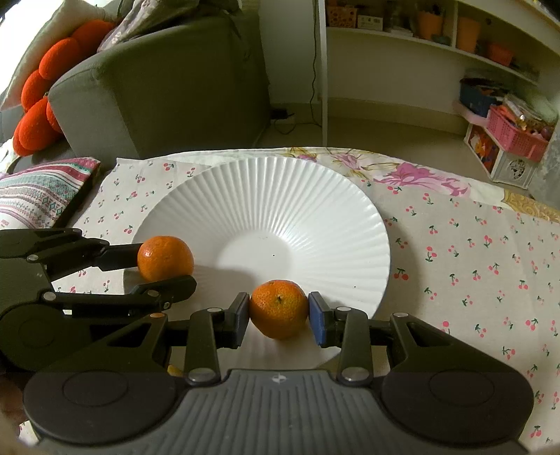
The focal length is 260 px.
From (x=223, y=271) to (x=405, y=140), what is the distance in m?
1.045

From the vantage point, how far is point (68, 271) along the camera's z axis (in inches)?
5.17

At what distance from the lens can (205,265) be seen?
0.733 feet

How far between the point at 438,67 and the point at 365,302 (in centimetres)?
120.4

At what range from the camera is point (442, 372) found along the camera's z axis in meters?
0.050

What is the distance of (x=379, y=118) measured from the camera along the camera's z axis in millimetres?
1059

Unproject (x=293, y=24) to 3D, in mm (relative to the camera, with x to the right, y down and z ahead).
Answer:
(62, -840, 766)

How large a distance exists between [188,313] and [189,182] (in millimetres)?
134

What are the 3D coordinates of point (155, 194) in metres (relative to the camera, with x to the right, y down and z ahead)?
(-0.162, -0.059, 0.316)

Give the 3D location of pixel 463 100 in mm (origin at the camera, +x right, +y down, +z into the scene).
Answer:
(837, -623, 831)

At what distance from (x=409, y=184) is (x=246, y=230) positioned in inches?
8.00

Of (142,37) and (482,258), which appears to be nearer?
(482,258)

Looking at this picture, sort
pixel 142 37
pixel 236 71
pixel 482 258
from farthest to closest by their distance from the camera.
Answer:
pixel 236 71 → pixel 142 37 → pixel 482 258

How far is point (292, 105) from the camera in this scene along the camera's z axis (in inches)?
41.30

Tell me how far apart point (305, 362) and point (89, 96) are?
0.429 meters

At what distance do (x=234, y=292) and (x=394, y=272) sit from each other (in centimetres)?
14.2

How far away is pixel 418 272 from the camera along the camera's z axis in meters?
0.214

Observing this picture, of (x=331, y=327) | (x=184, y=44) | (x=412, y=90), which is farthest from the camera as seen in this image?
(x=412, y=90)

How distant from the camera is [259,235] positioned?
0.244 metres

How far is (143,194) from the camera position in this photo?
1.046 ft

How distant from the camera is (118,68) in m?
0.257

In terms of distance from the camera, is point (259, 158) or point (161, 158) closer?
point (259, 158)

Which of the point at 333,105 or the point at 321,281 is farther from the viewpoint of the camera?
the point at 333,105
